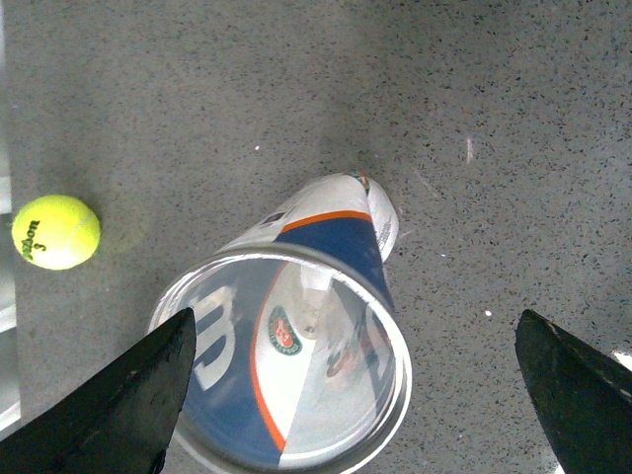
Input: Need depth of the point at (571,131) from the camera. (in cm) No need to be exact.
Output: 25 cm.
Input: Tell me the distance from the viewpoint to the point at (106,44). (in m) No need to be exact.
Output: 0.35 m.
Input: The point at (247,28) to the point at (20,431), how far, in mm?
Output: 317 mm.
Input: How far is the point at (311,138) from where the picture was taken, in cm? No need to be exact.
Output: 31 cm.
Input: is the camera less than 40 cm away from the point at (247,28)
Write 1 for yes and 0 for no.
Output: 1
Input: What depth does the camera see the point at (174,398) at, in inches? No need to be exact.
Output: 3 in.
